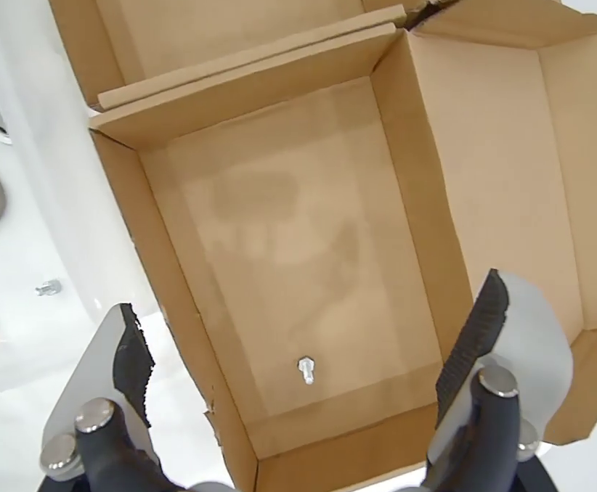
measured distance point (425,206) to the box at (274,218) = 125 mm
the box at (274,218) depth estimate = 307 mm
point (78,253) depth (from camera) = 306 mm
